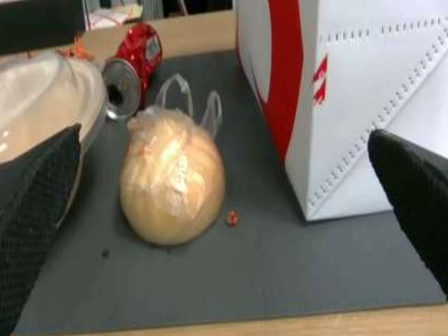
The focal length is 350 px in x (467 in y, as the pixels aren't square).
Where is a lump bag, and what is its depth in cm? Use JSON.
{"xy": [173, 177], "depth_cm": 22.8}
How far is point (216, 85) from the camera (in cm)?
43.7
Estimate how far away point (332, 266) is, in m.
0.21
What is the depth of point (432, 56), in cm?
20.1
